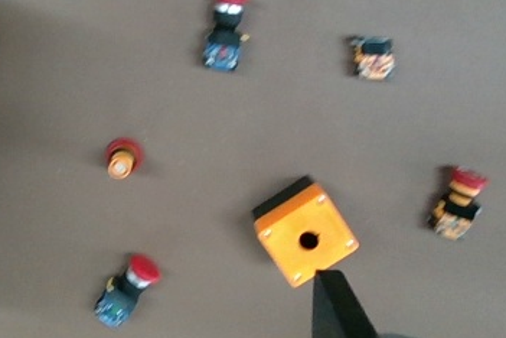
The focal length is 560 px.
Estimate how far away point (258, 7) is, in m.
0.583
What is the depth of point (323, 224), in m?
0.559
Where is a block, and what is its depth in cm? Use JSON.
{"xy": [302, 231], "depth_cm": 55.9}
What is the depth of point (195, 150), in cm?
60.6
